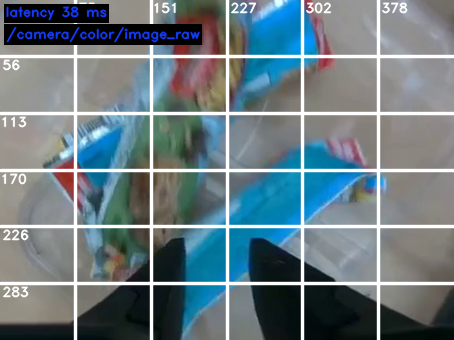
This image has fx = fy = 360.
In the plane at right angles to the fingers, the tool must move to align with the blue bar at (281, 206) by 1.1 inches right and 0.0 inches up.
